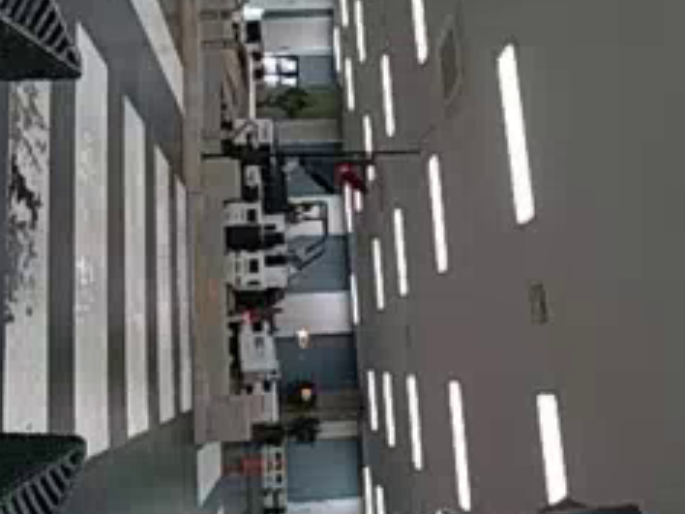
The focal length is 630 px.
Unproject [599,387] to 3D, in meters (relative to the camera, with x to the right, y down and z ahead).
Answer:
(1.397, 0.713, 3.499)

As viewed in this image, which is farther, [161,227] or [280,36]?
[280,36]

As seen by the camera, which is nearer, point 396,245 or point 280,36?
point 396,245

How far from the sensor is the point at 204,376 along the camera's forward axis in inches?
258.66

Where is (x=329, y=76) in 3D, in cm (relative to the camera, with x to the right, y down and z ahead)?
(-25.8, -337.9, 1180.2)

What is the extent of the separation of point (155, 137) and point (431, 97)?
3.186 m

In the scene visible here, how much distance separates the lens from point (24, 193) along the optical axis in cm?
247.7

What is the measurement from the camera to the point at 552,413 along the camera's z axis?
4120mm

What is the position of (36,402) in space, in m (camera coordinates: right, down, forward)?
(-1.238, 0.587, 2.488)

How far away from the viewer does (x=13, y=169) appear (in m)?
2.351

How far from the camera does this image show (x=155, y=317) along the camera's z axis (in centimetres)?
469.3

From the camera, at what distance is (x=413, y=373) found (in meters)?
8.462

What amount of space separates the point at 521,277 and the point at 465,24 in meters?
2.407

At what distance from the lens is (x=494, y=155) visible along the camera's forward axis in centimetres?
497.1

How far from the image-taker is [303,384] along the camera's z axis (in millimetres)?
12014

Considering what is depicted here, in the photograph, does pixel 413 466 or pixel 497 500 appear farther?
pixel 413 466

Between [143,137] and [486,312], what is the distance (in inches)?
122.13

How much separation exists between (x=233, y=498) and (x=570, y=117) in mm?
7718

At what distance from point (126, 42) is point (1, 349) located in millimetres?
2731

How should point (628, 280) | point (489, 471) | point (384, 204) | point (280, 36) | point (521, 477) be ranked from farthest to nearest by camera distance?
point (280, 36)
point (384, 204)
point (489, 471)
point (521, 477)
point (628, 280)

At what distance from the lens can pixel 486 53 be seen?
5065 mm

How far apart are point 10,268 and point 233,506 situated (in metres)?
7.864

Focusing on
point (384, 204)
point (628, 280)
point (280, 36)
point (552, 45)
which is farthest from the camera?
point (280, 36)
